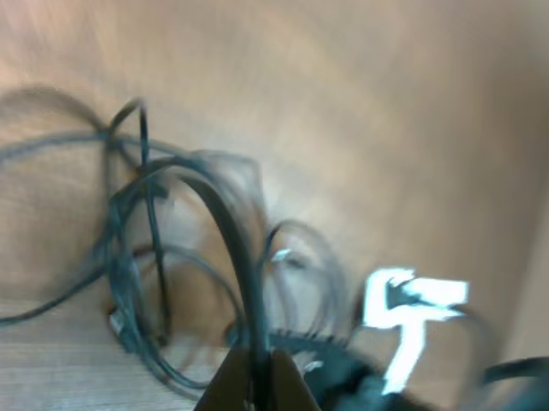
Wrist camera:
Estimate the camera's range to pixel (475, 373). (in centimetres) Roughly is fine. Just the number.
74

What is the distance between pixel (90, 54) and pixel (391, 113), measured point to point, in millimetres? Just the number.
285

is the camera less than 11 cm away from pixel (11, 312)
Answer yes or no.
No

